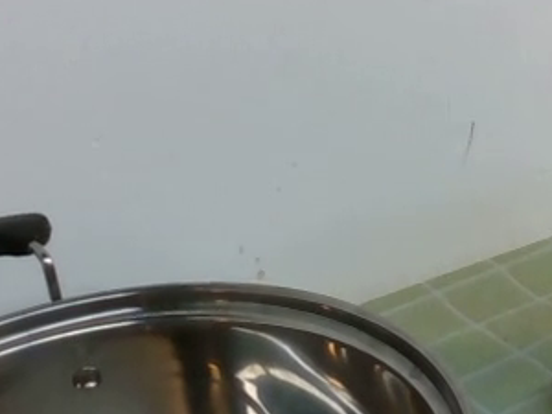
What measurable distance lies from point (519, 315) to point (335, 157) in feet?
0.486

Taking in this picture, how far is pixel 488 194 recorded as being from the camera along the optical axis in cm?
71.6

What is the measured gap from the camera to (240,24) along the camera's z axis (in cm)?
59.2

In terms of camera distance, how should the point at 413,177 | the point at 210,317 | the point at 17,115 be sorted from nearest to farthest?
the point at 210,317
the point at 17,115
the point at 413,177

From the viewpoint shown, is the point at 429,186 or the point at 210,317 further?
the point at 429,186

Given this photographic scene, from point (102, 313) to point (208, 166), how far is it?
0.173m

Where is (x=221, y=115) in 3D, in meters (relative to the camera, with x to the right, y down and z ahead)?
(-0.029, -0.050, 0.608)

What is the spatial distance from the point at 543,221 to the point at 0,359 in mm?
421

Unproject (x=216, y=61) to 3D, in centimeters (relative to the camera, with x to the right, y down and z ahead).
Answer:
(-3.1, -7.6, 59.4)

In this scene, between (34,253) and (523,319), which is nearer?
(34,253)

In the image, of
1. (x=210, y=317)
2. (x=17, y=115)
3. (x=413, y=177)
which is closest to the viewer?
(x=210, y=317)

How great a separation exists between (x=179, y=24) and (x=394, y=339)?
24.3cm

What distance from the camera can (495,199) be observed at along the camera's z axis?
0.722 meters

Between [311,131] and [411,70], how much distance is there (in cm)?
7.2

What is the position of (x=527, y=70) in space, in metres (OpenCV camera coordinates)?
(0.158, -0.086, 0.694)

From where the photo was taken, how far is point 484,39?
2.197 feet

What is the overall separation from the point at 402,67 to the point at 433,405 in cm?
31.9

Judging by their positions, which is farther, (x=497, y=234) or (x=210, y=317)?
(x=497, y=234)

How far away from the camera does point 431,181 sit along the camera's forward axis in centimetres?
69.1

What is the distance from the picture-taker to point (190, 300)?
0.454 m

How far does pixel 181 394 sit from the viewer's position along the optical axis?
462 mm

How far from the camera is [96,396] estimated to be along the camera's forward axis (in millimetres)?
464

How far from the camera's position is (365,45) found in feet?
2.075
